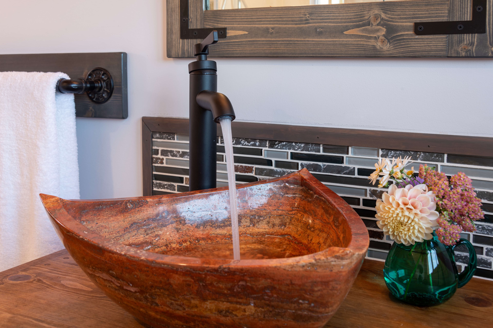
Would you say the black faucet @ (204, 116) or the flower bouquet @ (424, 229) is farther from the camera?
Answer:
the black faucet
